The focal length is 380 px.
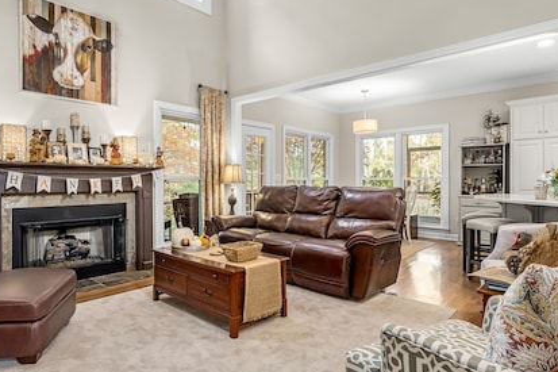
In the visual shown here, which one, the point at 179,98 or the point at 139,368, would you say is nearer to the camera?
the point at 139,368

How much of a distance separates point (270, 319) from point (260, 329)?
0.21 m

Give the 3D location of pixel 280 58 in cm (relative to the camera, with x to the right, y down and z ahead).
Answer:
(-1, -172, 525)

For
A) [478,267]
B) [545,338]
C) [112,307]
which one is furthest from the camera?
[478,267]

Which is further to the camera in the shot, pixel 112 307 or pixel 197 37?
pixel 197 37

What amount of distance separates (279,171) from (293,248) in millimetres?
3511

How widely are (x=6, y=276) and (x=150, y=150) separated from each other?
263cm

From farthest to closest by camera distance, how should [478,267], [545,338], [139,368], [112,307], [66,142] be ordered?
[478,267] > [66,142] > [112,307] > [139,368] > [545,338]

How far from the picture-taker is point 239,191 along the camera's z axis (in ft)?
20.0

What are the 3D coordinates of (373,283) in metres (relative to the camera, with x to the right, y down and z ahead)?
(0.83, 0.88, 3.53)

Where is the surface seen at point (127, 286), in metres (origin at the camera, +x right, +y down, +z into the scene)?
(-1.57, 1.03, 3.79)

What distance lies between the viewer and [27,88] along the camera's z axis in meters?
3.73

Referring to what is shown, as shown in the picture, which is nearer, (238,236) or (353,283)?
(353,283)

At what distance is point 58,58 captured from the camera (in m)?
3.98

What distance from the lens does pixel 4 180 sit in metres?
3.42

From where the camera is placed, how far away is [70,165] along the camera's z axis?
3.82 metres

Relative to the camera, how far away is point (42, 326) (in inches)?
83.0

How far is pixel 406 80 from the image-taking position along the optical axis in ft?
21.7

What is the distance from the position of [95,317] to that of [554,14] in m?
4.45

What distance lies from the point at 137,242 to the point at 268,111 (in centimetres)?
352

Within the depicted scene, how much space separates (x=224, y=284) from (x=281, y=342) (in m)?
0.54

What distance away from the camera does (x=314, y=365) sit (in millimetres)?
2237

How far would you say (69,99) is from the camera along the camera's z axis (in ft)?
13.2
